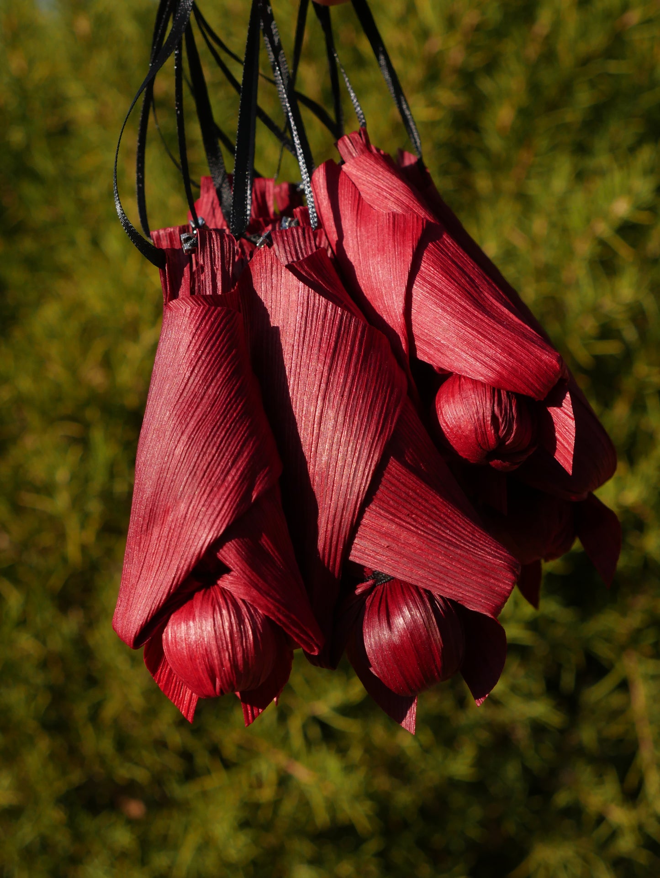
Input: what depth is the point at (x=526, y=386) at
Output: Looks like 18.7 cm.
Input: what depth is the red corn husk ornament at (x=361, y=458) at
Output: Looks like 18.1 cm.
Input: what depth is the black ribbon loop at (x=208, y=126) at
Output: Looks like 24.9 cm.
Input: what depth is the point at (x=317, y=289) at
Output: Looks like 18.6 cm.
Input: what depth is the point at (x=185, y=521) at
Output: Looks like 17.5 cm.
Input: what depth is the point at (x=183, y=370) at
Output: Looks like 18.1 cm.
